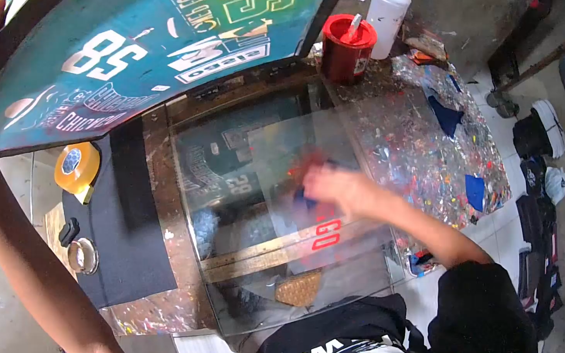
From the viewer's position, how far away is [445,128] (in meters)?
0.488

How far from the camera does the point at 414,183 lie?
1.508 ft

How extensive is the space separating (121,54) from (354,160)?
448 mm

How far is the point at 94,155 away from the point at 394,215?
0.724m

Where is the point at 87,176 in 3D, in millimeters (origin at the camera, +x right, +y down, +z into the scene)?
(-511, -14, 473)

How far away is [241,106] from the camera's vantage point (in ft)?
1.985

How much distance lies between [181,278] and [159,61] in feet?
1.369

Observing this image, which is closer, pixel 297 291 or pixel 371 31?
pixel 371 31

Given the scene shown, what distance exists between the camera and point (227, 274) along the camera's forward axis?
1.480 feet

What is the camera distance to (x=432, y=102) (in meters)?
0.505

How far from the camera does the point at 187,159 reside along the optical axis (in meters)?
0.693

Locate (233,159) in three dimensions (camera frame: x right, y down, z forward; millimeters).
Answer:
(-151, -53, 731)

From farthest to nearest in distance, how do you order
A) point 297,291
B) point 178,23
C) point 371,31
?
point 297,291 > point 371,31 > point 178,23

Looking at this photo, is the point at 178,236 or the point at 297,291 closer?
the point at 178,236

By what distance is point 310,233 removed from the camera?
45.2 cm

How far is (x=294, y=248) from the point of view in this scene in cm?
45.0

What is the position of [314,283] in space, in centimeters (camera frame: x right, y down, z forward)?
(8.9, 28.7, 59.6)

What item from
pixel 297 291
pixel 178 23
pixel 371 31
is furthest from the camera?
pixel 297 291

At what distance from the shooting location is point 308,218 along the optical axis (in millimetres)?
459

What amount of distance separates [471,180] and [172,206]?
710 mm

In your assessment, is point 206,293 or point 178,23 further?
point 206,293

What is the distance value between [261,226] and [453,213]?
16.98 inches

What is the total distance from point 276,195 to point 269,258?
125 millimetres
